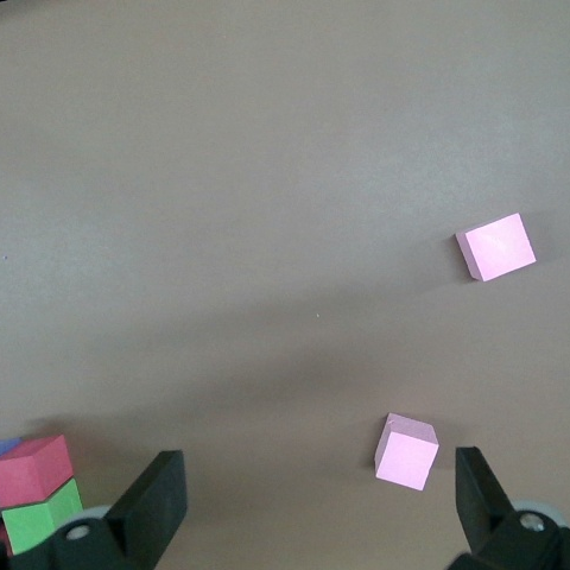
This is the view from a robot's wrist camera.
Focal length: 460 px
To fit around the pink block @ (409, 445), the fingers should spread 6.7 centimetres.
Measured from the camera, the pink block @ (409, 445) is 54.1 centimetres away.
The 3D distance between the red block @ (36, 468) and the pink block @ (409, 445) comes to 46.3 centimetres.
